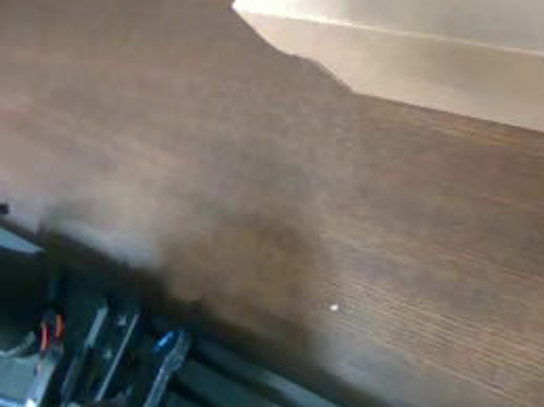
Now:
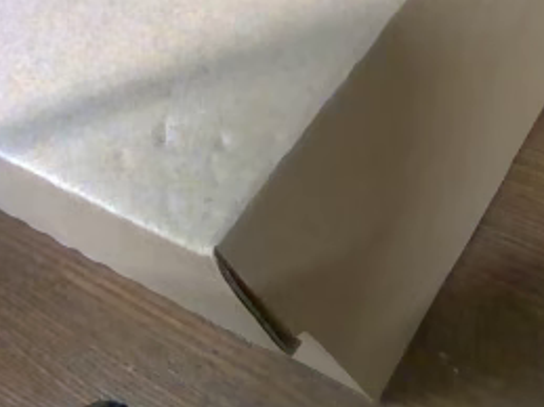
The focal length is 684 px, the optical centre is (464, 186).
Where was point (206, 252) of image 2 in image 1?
out of view
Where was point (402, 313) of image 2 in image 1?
out of view
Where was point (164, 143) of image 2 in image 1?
out of view
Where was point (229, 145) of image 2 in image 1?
out of view
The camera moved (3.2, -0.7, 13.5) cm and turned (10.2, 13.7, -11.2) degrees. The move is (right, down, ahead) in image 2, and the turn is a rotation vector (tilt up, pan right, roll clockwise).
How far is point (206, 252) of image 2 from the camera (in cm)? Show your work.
In image 1: out of view, so can't triangulate
Depth by eye ≈ 10.8 cm
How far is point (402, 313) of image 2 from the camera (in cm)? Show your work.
In image 1: out of view, so can't triangulate
Depth by eye ≈ 18.7 cm
